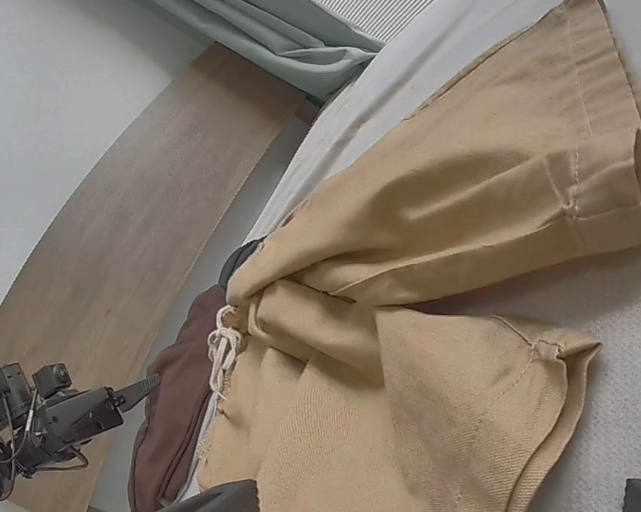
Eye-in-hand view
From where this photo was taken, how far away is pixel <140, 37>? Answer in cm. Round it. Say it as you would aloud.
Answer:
One hundred twenty-seven centimetres.
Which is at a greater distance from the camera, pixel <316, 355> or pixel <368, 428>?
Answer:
Pixel <316, 355>.
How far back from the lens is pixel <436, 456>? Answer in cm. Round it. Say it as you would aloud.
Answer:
Eleven centimetres.
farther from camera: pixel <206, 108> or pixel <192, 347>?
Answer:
Pixel <206, 108>.
